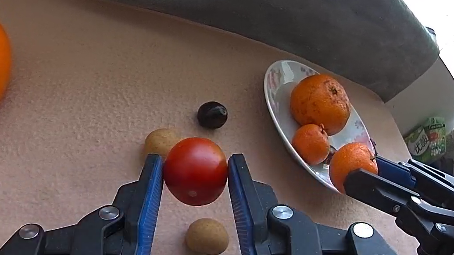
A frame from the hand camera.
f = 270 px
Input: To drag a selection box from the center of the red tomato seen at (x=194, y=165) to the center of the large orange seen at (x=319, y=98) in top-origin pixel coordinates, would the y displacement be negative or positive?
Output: Negative
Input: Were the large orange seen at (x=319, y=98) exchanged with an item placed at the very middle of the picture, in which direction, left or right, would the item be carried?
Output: Right
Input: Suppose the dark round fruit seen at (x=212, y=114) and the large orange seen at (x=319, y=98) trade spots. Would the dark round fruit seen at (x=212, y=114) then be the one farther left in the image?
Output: No
